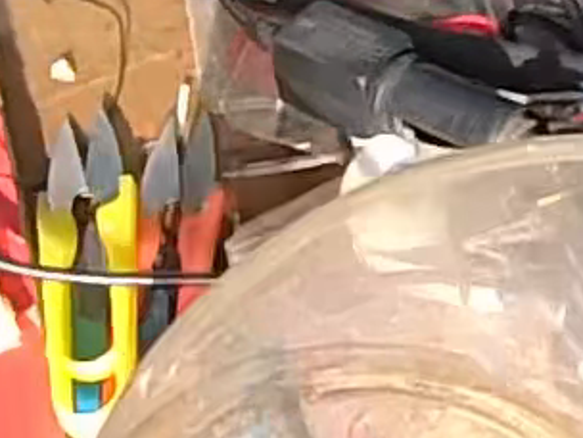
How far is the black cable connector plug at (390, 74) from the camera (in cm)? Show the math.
Opposite edges: (301, 8), (523, 136)
True size ≈ 6.2 cm
Size in pixels = sqrt((523 - 301)^2 + (136 - 8)^2) = 256 px
Focal length ≈ 1100 px
Depth = focal length * true size / size in pixels = 1100 * 6.2 / 256 = 26.6 cm
